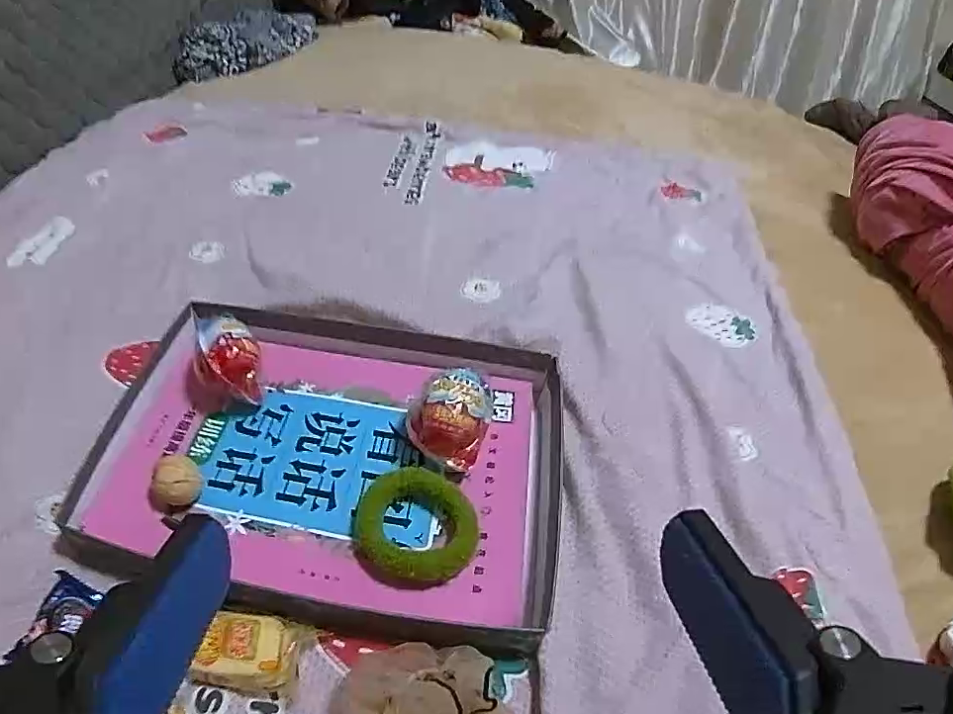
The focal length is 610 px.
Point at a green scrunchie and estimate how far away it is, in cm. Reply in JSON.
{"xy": [435, 565], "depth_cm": 33.4}
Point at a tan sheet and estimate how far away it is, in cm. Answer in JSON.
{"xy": [903, 400], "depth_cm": 50.9}
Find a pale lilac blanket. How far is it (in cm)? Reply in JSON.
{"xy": [628, 265], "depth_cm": 60.8}
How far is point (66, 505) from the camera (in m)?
0.322
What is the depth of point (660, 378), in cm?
49.0
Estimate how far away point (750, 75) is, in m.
2.229
